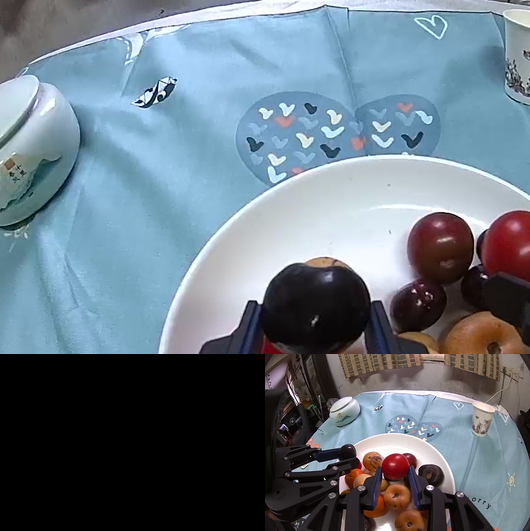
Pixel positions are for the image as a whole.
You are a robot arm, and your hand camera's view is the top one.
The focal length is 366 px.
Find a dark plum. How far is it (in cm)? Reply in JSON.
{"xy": [315, 311], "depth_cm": 10.4}
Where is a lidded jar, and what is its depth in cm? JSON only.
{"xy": [13, 149], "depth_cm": 20.3}
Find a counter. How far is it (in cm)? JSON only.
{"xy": [122, 195], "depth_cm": 25.3}
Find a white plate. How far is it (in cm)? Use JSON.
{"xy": [217, 315], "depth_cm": 18.5}
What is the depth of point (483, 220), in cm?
21.4
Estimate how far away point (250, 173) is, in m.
0.263
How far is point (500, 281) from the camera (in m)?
0.114
